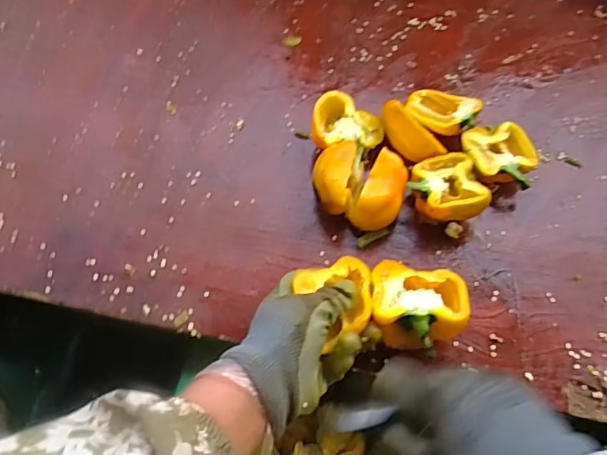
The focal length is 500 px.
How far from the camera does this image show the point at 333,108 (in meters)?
0.511

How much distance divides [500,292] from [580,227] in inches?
4.29

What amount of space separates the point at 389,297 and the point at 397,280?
21mm

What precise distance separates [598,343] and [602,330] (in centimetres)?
1.3

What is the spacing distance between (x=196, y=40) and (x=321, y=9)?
6.45 inches

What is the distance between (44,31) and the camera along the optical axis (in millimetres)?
645

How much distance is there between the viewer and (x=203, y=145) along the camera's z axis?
21.35 inches

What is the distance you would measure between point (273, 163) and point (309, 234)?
9.2cm

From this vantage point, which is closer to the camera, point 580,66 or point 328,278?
point 328,278

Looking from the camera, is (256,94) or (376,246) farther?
(256,94)

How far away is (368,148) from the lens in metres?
0.505

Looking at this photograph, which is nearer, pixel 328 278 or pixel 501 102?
pixel 328 278

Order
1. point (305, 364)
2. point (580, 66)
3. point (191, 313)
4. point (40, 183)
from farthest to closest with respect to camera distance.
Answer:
point (580, 66)
point (40, 183)
point (191, 313)
point (305, 364)

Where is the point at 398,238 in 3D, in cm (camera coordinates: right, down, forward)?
(9.1, 1.0, 47.8)

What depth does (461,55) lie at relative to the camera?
0.590m

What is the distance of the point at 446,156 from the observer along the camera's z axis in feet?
1.594

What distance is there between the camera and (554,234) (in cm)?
47.3

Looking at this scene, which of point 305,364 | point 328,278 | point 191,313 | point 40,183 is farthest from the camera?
point 40,183

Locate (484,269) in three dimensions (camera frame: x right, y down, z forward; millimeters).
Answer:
(168, 39, 461)

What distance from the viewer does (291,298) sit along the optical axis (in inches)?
14.15

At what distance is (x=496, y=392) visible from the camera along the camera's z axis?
0.971ft

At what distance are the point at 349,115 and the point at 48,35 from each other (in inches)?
16.51

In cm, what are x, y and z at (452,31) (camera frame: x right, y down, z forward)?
(18.3, -24.1, 61.0)
